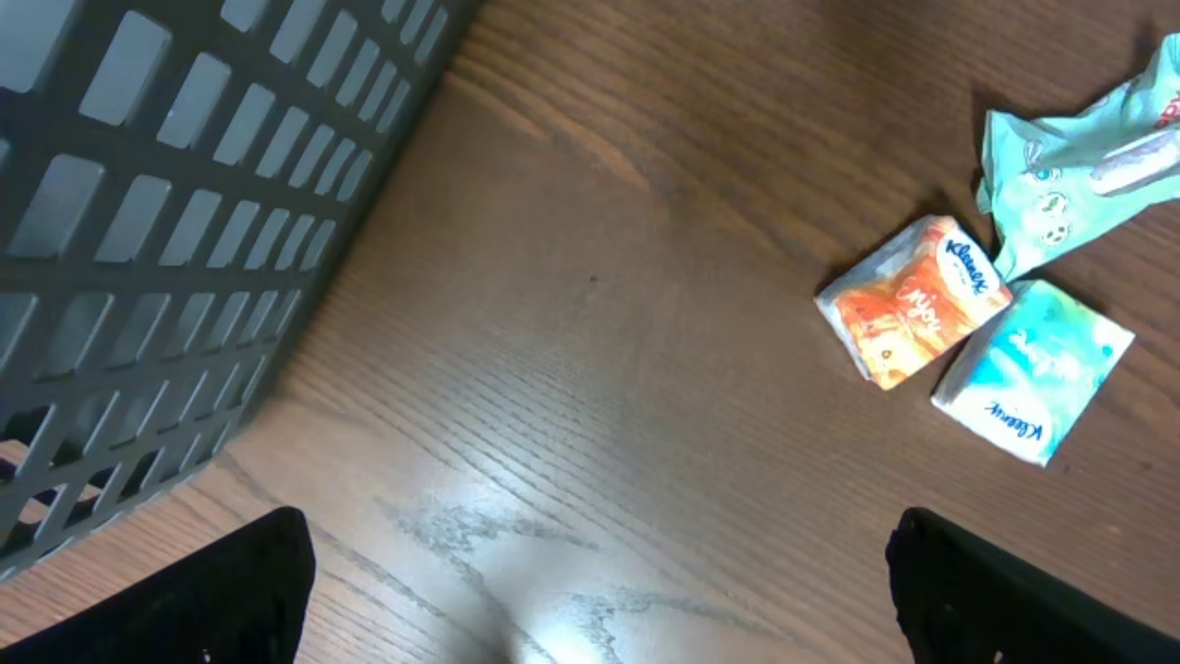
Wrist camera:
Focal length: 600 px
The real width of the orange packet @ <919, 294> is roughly 7.5cm.
